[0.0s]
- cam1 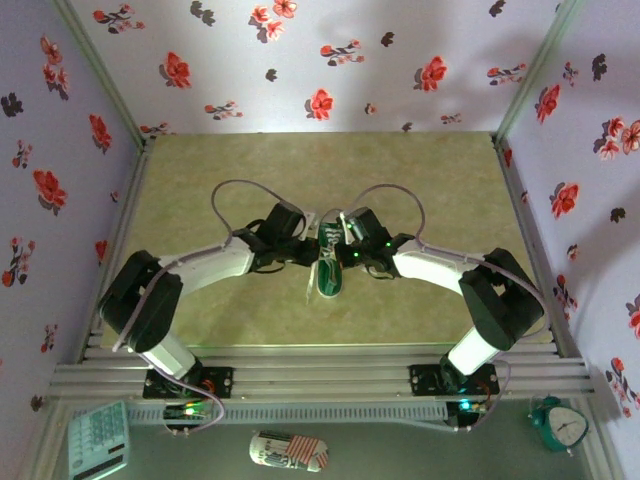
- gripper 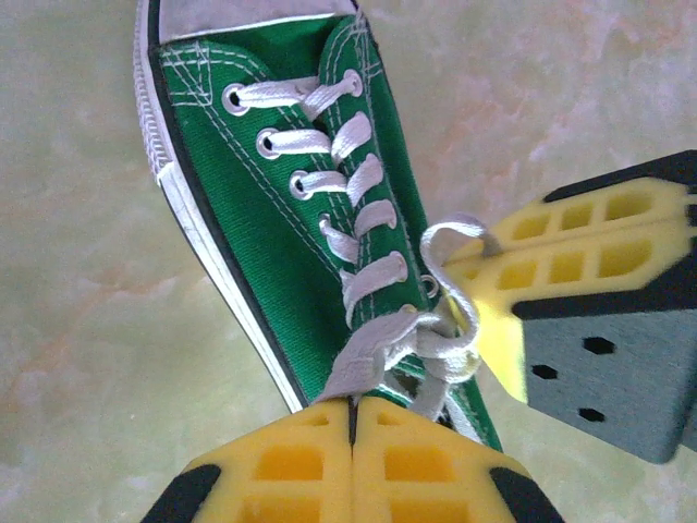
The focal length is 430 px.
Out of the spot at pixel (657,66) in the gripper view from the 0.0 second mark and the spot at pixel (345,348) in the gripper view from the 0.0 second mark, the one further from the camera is the spot at pixel (657,66) in the gripper view from the 0.0 second mark.
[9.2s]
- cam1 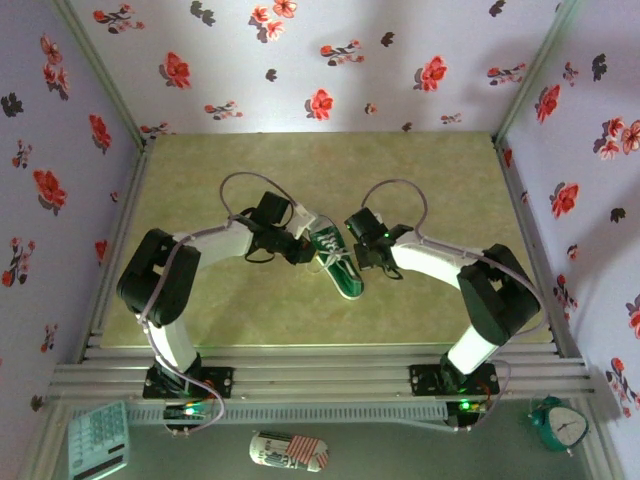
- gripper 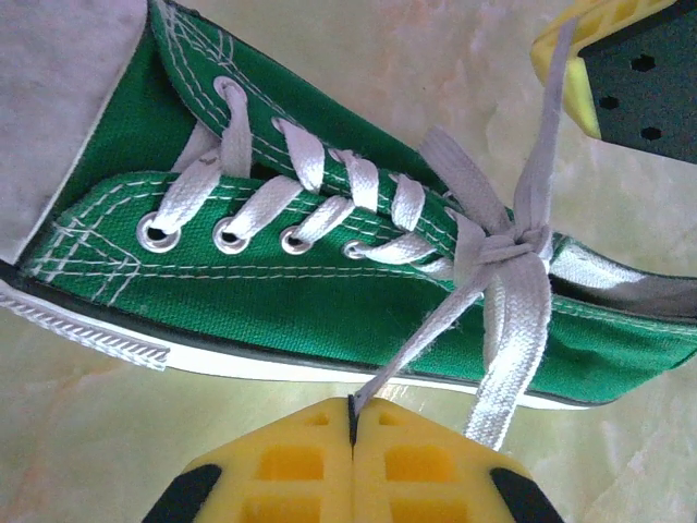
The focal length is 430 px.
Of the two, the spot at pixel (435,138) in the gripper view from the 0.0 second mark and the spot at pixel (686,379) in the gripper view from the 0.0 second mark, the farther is the spot at pixel (435,138) in the gripper view from the 0.0 second mark.
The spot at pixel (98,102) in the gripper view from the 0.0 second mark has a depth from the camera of 151 mm.
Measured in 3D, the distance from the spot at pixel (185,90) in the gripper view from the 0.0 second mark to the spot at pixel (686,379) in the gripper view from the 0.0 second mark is 150 mm.
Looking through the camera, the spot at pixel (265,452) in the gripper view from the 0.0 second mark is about 70 mm away.
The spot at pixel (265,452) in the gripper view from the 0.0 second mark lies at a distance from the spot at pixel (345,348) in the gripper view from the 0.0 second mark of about 36 mm.
